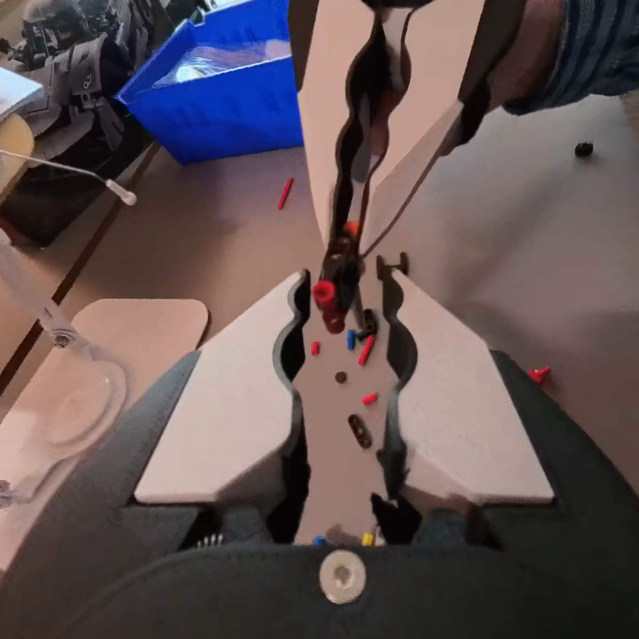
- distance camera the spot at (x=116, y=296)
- about 0.418 meters
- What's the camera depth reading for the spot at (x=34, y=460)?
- about 0.319 meters
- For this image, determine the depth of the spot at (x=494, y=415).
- about 0.074 meters
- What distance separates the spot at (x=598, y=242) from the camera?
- about 0.264 meters
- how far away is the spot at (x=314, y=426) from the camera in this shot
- about 0.262 meters
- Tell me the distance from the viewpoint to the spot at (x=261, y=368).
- about 0.089 meters
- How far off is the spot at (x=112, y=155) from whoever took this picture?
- about 0.567 meters
